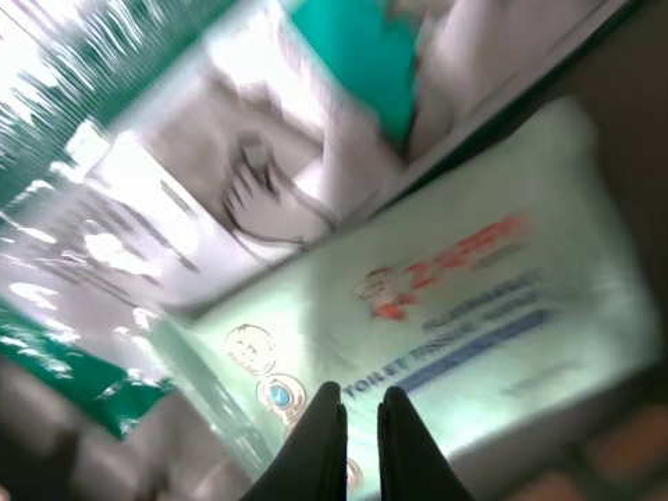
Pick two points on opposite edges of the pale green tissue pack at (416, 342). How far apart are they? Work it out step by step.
Actual size ≈ 13.5 cm
Edge pixels: (235, 450), (621, 221)
Size in the image = √((621 − 235)² + (450 − 221)²) = 449 px
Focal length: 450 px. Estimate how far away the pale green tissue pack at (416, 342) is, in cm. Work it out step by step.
Depth = focal length × actual size ÷ size in the image = 450 × 13.5 ÷ 449 = 13.5 cm
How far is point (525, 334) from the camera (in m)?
0.132
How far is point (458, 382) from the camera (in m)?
0.134
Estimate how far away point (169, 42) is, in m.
0.106
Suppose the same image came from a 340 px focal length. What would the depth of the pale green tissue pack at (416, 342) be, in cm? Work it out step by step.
Depth = focal length × actual size ÷ size in the image = 340 × 13.5 ÷ 449 = 10.2 cm
